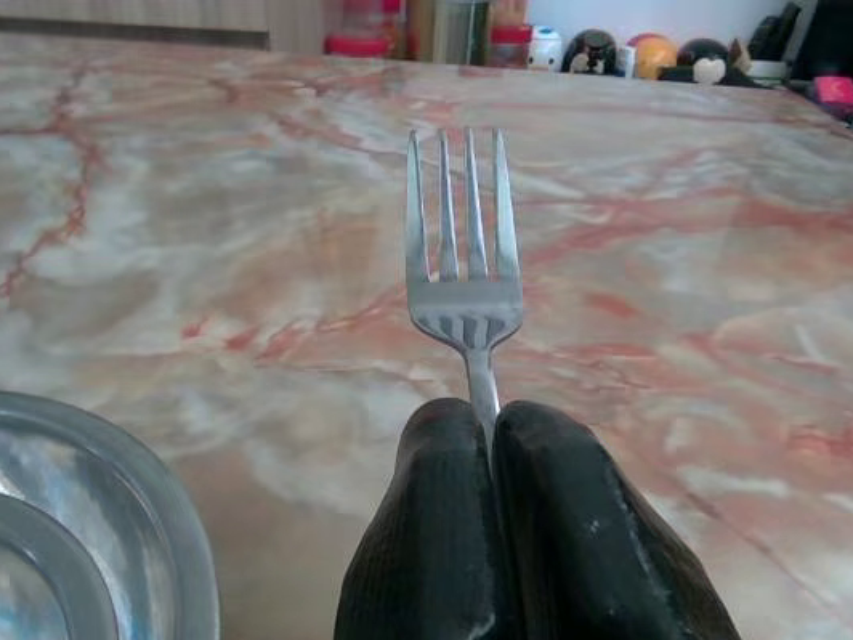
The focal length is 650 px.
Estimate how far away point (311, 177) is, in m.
0.433
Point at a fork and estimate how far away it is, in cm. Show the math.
Location: (465, 302)
Opposite edges: (409, 299), (521, 292)
Size in pixels = sqrt((521 - 409)^2 + (299 - 292)^2) = 112 px
True size: about 2.3 cm
Depth = focal length * true size / size in pixels = 650 * 2.3 / 112 = 13.3 cm
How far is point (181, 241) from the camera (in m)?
0.350
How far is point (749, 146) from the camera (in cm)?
53.0
